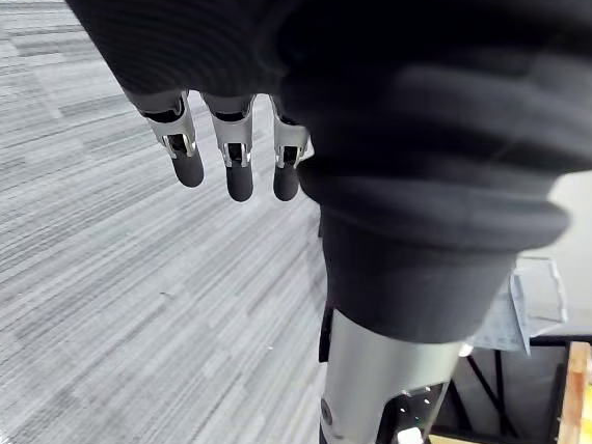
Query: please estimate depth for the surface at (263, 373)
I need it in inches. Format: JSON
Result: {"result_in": 34.3}
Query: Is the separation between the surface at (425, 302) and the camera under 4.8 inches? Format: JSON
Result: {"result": true}
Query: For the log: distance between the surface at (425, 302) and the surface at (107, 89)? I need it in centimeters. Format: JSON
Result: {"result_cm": 82.1}
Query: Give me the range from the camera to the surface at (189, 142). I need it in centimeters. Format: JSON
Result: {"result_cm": 15.1}
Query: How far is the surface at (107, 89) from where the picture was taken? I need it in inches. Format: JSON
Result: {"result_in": 27.3}
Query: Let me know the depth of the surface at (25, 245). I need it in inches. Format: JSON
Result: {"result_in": 21.1}
